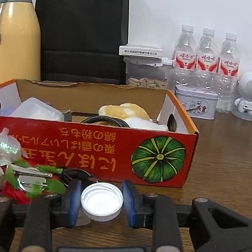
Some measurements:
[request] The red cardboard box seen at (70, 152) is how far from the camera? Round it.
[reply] I'd say 25 centimeters.
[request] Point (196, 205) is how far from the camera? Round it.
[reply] I'd say 9 centimeters.
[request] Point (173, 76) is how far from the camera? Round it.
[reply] I'd say 60 centimeters.
